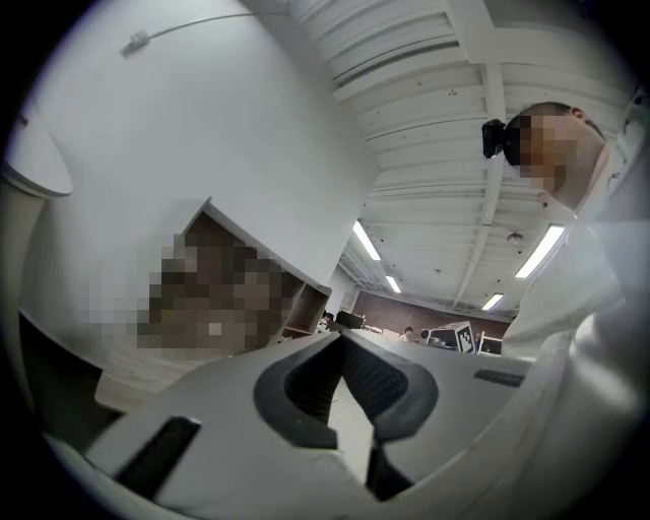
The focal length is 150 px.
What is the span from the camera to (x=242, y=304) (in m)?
0.694

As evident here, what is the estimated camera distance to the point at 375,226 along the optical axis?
2680 millimetres

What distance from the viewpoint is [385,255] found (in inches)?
132.24

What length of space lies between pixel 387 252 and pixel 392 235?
2.131ft

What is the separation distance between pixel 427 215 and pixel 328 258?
1.645 meters

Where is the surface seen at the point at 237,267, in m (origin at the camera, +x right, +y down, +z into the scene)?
(-0.475, 0.064, 0.668)

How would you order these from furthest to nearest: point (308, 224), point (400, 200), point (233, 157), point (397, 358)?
point (400, 200) > point (308, 224) > point (233, 157) > point (397, 358)

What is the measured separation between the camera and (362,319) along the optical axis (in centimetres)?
275.3

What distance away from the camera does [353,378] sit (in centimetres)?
8.7

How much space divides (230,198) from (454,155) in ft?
6.071

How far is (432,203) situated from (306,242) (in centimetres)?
171.3

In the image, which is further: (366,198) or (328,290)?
(366,198)

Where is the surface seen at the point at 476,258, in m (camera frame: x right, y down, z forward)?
(2.284, 0.066, 1.932)

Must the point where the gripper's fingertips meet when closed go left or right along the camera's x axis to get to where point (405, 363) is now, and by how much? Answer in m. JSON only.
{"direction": "right", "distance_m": 0.025}

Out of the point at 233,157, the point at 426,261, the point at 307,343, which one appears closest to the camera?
the point at 307,343

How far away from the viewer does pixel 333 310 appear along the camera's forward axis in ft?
15.647

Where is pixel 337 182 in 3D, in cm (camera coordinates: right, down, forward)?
(2.4, -57.2, 114.2)

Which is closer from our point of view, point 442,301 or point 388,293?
point 442,301

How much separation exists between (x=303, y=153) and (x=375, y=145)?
39.28 inches

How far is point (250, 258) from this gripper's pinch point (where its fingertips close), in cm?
74.7

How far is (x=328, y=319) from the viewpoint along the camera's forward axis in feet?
9.891

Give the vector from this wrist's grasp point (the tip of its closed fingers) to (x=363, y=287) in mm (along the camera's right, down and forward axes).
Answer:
(1013, 1152, 5247)

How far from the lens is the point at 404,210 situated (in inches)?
80.84

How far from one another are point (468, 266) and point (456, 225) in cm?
108.4

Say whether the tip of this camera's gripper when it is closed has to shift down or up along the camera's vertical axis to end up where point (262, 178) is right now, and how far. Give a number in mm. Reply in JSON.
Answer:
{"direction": "up", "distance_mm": 455}

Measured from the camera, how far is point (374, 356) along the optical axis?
0.237 ft

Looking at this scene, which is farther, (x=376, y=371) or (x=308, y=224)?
(x=308, y=224)
